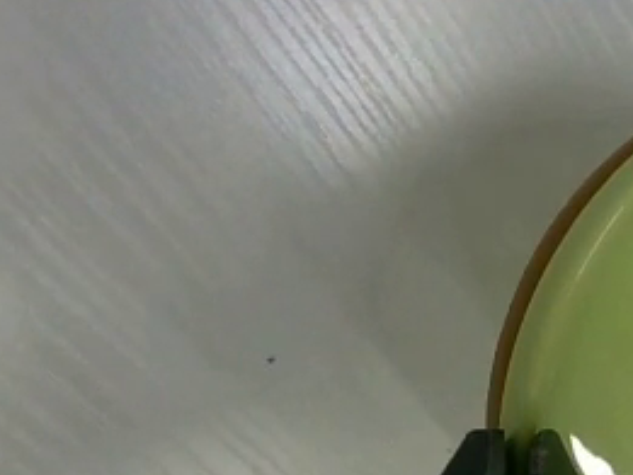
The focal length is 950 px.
i need the depth for point (x=362, y=342)
In centimetres, please. Number only.

19.5

Point (x=423, y=384) — depth in centimetres? Number only.

19.9

Measure how far point (x=238, y=420) and point (x=275, y=464) are from each other. In centimetres, please. Number only.

1.2

Find the real distance, not the image one, between point (x=297, y=388) and point (x=178, y=405). In centimetres, please. Number only.

2.3

What is the Euclidean distance between point (x=362, y=342) and point (x=423, y=384) in centimetres? Number only.

1.6

Camera-to-point (x=178, y=405) range in centimetres? Number only.

18.9

